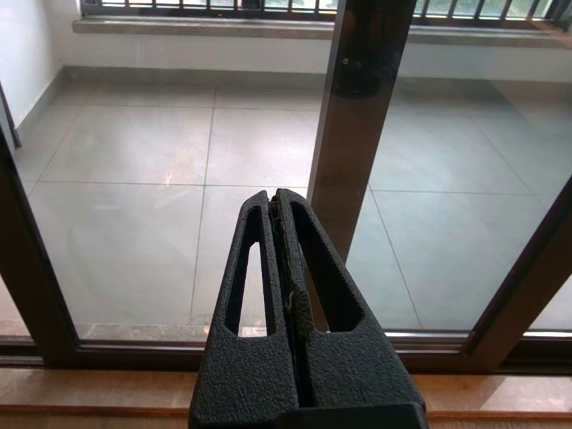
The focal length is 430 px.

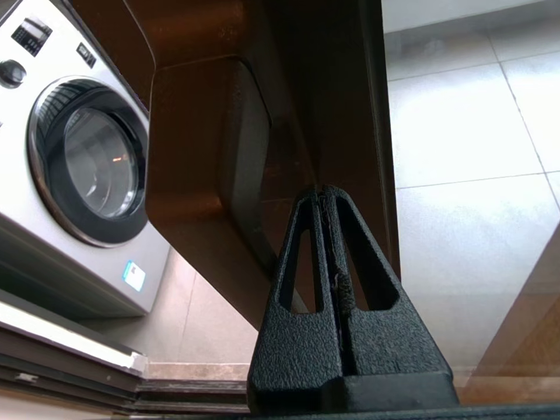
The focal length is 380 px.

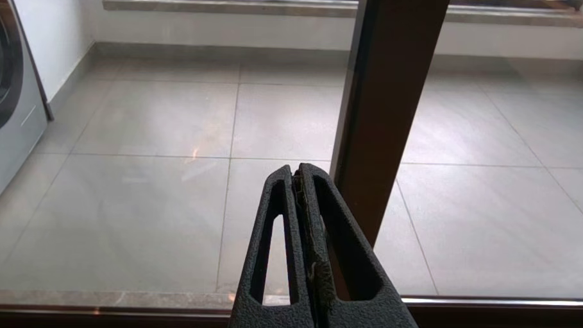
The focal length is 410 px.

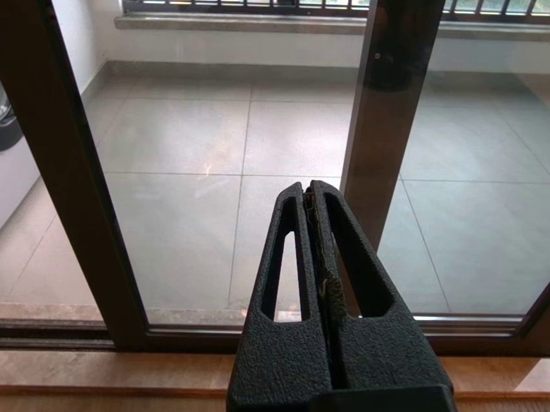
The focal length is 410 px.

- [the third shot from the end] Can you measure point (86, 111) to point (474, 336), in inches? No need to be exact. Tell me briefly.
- In the real scene, point (86, 111) and point (474, 336) are separated by 45 inches, point to point.
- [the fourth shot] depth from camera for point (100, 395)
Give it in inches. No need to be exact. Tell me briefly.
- Point (100, 395) is at a depth of 34 inches.
